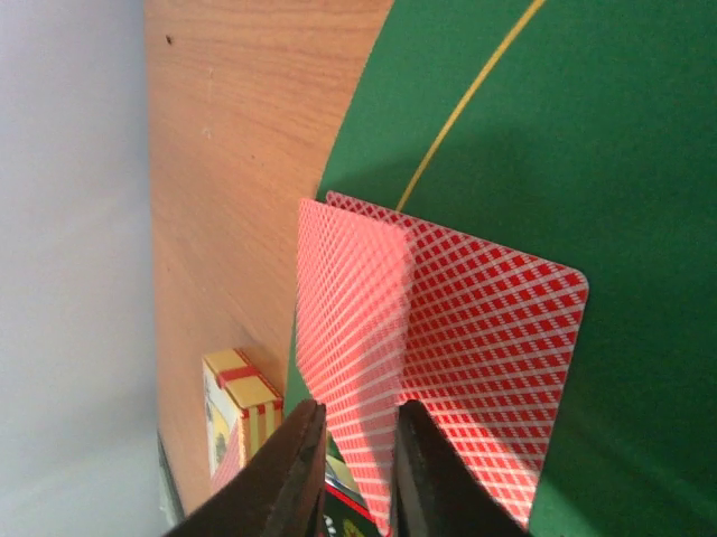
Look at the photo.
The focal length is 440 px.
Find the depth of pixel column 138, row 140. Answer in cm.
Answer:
47.1 centimeters
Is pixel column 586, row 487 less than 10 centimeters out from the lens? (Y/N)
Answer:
Y
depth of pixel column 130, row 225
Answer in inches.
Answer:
19.8 inches
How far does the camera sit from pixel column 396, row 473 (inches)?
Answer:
3.2 inches
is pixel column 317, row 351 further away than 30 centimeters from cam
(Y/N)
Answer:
N
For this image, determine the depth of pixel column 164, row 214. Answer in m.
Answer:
0.412 meters
